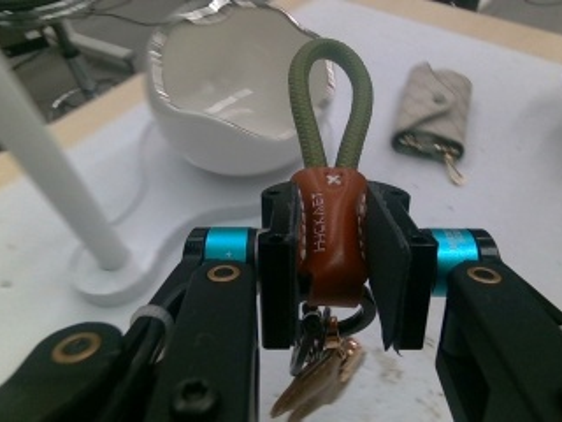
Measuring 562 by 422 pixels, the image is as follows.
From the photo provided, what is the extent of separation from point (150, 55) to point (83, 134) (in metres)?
0.178

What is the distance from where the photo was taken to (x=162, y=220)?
281 mm

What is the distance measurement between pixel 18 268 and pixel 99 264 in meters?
0.070

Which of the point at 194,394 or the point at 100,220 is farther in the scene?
the point at 100,220

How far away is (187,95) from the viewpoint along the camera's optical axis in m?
0.306

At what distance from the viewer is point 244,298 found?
6.7 centimetres

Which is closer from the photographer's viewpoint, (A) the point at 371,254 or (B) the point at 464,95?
(A) the point at 371,254

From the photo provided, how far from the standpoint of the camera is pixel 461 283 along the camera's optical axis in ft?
0.228

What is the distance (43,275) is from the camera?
27.3 cm

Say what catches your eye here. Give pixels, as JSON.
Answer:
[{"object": "key ring", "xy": [329, 231]}]

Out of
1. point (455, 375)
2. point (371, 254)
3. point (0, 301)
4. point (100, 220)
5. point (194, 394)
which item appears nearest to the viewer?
point (194, 394)

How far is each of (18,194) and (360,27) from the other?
1.371 ft

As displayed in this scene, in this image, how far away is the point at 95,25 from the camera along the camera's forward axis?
1872mm

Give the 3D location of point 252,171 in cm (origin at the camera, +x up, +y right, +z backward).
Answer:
(2.8, -2.0, -27.6)

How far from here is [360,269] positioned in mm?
95

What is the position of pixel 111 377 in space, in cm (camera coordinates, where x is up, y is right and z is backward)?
(-2.4, -2.4, -5.5)

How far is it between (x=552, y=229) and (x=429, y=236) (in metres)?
0.263

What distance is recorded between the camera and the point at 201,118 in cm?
23.3
